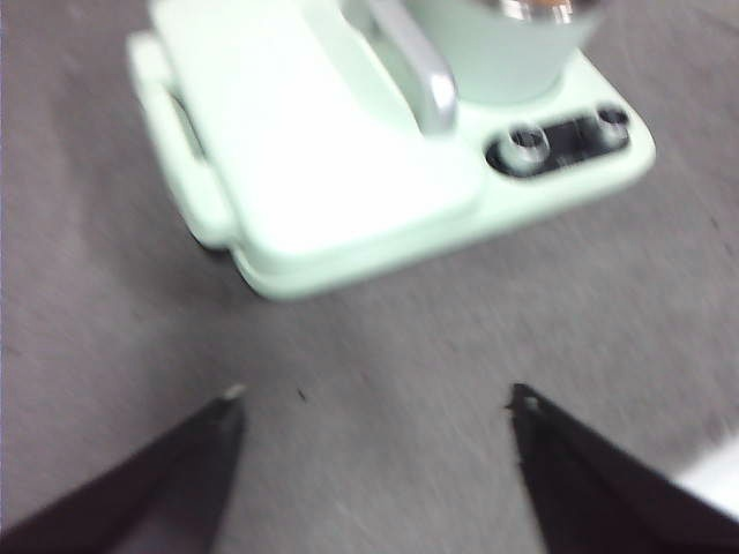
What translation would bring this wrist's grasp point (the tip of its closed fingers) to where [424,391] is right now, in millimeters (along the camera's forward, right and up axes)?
(232, 30, -48)

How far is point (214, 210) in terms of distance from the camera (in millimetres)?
305

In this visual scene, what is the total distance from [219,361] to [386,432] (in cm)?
11.8

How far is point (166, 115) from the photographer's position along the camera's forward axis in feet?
1.120

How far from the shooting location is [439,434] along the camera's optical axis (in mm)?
343

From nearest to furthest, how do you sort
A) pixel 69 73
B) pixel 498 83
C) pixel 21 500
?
1. pixel 21 500
2. pixel 498 83
3. pixel 69 73

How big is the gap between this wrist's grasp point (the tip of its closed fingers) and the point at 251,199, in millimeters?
209

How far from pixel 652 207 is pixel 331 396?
13.16 inches

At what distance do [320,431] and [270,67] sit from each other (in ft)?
0.799

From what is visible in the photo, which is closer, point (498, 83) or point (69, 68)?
point (498, 83)

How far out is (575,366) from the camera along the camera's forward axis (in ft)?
1.254

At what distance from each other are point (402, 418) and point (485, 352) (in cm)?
7.9

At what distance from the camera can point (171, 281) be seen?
0.366 m

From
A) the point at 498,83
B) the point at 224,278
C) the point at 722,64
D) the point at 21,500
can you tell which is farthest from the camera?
the point at 722,64

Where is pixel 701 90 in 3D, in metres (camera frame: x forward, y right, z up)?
(0.563, 0.346, 0.201)

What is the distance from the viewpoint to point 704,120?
54.0cm

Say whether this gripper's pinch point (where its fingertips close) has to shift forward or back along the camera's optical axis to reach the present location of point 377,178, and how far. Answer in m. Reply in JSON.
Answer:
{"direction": "forward", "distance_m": 0.201}

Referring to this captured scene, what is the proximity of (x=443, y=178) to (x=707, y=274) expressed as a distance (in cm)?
26.6

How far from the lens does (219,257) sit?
381mm

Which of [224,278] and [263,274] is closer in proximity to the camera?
[263,274]

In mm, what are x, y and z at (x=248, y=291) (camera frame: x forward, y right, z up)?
(372, -92, -10)

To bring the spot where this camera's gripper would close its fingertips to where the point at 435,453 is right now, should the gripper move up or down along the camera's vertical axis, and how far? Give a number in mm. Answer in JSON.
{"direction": "down", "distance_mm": 83}

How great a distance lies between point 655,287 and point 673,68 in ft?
0.975

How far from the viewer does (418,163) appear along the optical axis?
1.095 ft

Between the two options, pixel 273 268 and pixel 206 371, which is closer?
pixel 273 268

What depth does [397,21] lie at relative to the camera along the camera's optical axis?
34.3cm

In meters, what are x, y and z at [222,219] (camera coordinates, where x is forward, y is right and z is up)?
(0.303, -0.090, 0.033)
